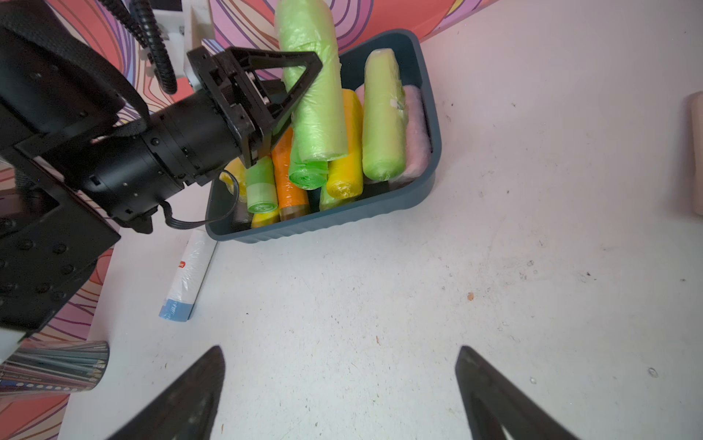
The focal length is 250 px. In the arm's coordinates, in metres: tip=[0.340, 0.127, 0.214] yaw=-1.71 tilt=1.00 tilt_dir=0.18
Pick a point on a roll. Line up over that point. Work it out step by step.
Roll: pixel (312, 96)
Spot straight below the gripper: (424, 355)
Gap right in the image ≈ -0.048 m
Gap up in the image ≈ 0.206 m
Image right, in the arm's axes = (cos(yaw), sin(yaw)) = (cos(-1.71), sin(-1.71)) = (-0.139, -0.990)
Image up, in the arm's axes = (-sin(yaw), cos(yaw)) = (0.990, -0.139)
Move = gap right × image right + gap up × image up = -0.048 × (-0.139, -0.990) + 0.206 × (0.990, -0.139) = (0.211, 0.019) m
New position = tip + move = (0.340, 0.127) + (0.211, 0.019) = (0.551, 0.146) m
Distance to move = √(0.211² + 0.019²) = 0.212 m
Lined up already (within 0.02 m)? 0.212 ≥ 0.02, so no
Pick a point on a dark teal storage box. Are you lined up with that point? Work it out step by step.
Dark teal storage box: pixel (429, 171)
Spot straight below the gripper: (424, 355)
Gap right in the image ≈ 0.040 m
Gap up in the image ≈ 0.155 m
Image right, in the arm's axes = (cos(yaw), sin(yaw)) = (cos(-1.71), sin(-1.71)) = (-0.139, -0.990)
Image up, in the arm's axes = (-sin(yaw), cos(yaw)) = (0.990, -0.139)
Move = gap right × image right + gap up × image up = 0.040 × (-0.139, -0.990) + 0.155 × (0.990, -0.139) = (0.148, -0.061) m
New position = tip + move = (0.340, 0.127) + (0.148, -0.061) = (0.488, 0.066) m
Distance to move = √(0.148² + (-0.061)²) = 0.160 m
Lined up (within 0.02 m)? 0.160 ≥ 0.02, so no
